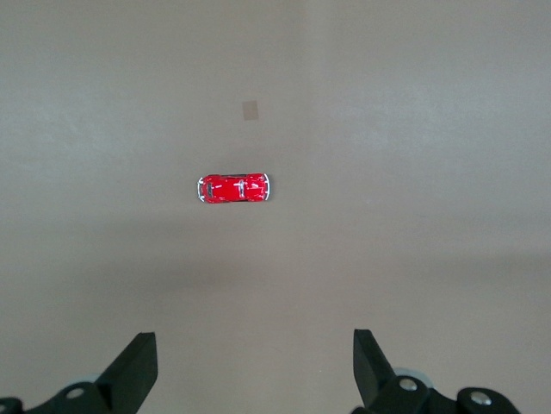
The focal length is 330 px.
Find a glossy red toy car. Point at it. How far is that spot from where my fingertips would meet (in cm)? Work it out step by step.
Where the fingertips would meet: pixel (257, 337), depth ≈ 16.4 cm
Glossy red toy car: pixel (242, 187), depth ≈ 53.3 cm
Forward = object depth − fingertip depth = 53.3 − 16.4 = 36.9 cm
Right of the fingertips ≈ -4.7 cm
Down from the fingertips ≈ -9.9 cm
Distance = √(forward² + right² + down²) = √(36.9² + (-4.7)² + (-9.9)²) = 38.5 cm
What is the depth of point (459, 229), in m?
0.562
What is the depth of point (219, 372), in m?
0.607
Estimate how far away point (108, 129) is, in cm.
54.7
